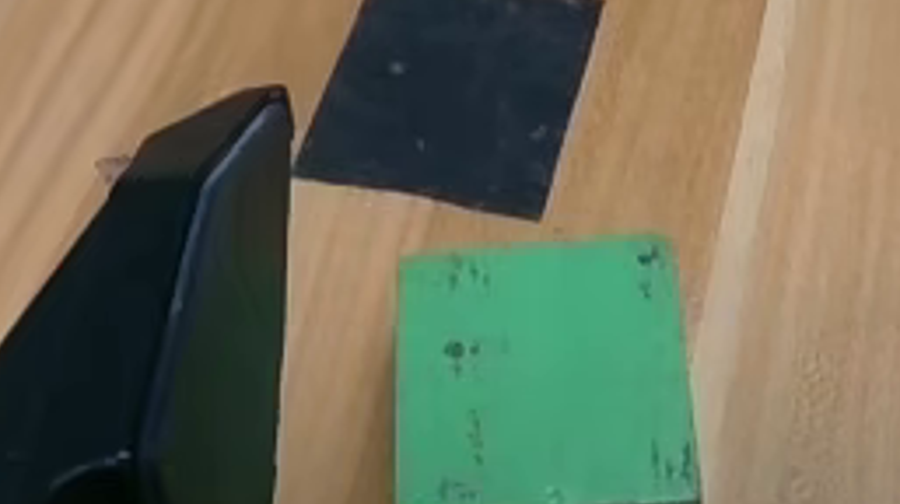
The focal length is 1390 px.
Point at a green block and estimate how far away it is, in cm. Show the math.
Location: (548, 418)
Edge pixels: (395, 430), (696, 412)
Span in pixels = √((696 - 395)² + (430 - 412)²) = 302 px
Real span ≈ 4.1 cm
Distance = focal length × real span / span in pixels = 1390 × 4.1 / 302 = 18.9 cm
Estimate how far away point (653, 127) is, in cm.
26.3
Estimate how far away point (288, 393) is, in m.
0.24
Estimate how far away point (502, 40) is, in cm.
27.9
